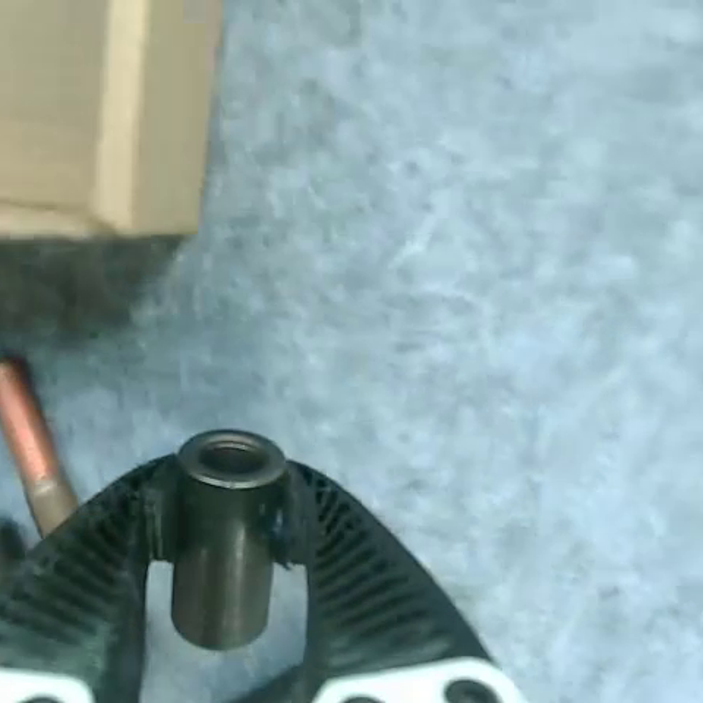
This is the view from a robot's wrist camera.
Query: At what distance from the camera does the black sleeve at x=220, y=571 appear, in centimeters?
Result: 11.2cm.
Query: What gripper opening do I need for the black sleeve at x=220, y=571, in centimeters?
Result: 2.0cm.
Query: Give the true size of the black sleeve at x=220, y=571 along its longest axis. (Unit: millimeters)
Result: 39mm.
